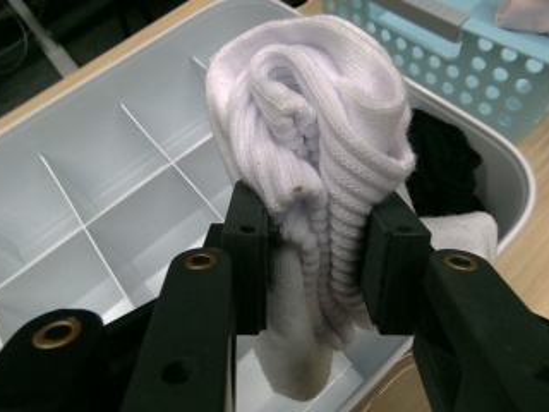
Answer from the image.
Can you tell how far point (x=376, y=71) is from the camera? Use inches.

3.4 inches.

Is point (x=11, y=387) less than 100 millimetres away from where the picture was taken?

Yes

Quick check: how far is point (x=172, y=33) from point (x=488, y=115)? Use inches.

roughly 8.9 inches

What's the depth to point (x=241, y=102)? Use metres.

0.094 metres, roughly.

